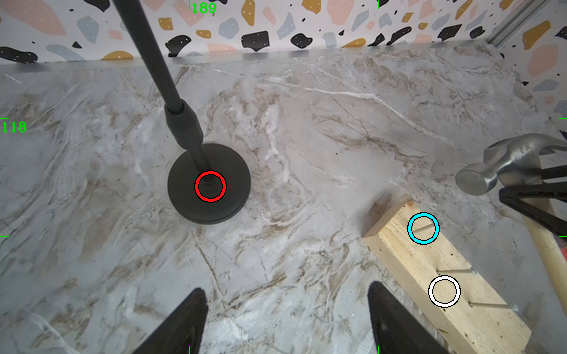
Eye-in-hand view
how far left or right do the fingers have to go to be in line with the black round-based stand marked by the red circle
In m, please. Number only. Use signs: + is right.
-0.094
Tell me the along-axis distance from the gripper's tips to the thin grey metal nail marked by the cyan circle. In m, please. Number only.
0.148
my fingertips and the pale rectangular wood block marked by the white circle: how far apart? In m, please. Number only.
0.264
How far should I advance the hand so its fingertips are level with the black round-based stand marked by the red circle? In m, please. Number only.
0.177
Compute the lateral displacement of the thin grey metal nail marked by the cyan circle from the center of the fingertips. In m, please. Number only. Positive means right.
0.191
